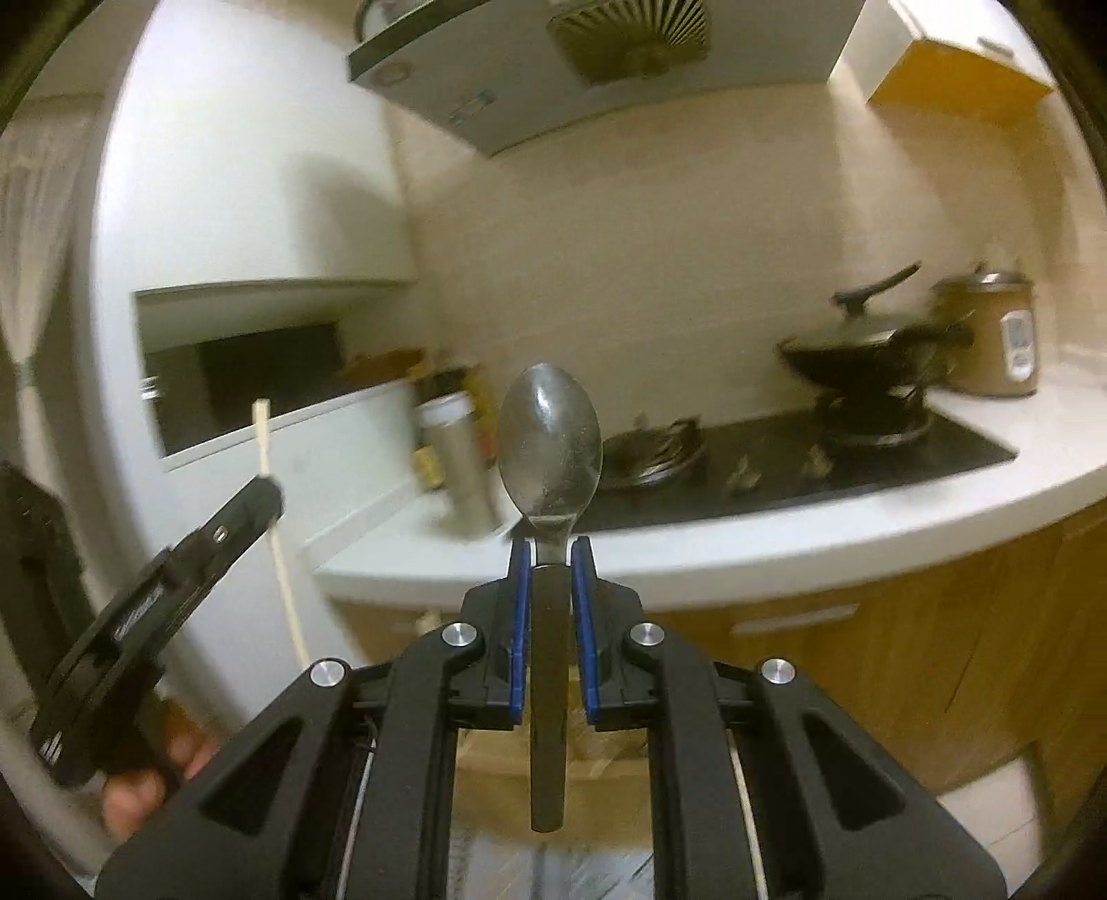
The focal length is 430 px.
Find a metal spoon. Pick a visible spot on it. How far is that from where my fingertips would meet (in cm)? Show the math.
Where the fingertips would meet: at (554, 568), depth ≈ 12.9 cm
Metal spoon: at (532, 464), depth ≈ 13.2 cm
Ahead = object depth − fingertip depth = 13.2 − 12.9 = 0.3 cm
Right of the fingertips ≈ -0.7 cm
Down from the fingertips ≈ -3.2 cm
Distance = √(ahead² + right² + down²) = √(0.3² + (-0.7)² + (-3.2)²) = 3.3 cm
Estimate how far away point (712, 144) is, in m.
0.715
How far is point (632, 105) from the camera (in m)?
0.737
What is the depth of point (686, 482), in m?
0.583
